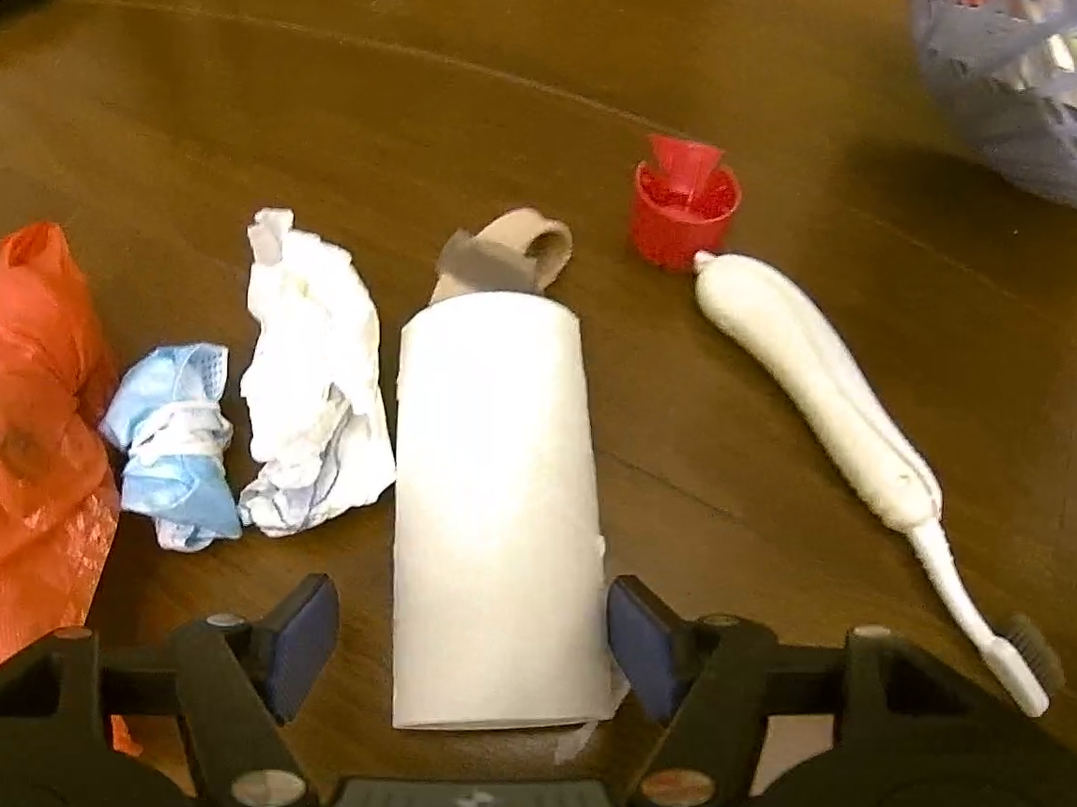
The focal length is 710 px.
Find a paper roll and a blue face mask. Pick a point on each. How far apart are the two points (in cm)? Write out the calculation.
Paper roll: at (500, 634), depth: about 13.7 cm
Blue face mask: at (172, 430), depth: about 15.3 cm
Gap in the image plane: about 8.6 cm
Depth gap = 15.3 - 13.7 = 1.6 cm
Distance = sqrt(gap in the image plane^2 + depth gap^2) = sqrt(8.6^2 + 1.6^2) = 8.7 cm
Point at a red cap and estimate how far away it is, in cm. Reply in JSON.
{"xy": [688, 198], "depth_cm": 20.4}
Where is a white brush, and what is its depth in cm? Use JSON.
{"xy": [750, 299], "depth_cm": 19.8}
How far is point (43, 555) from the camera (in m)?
0.13
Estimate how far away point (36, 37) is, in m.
0.30
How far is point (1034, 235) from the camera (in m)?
0.22
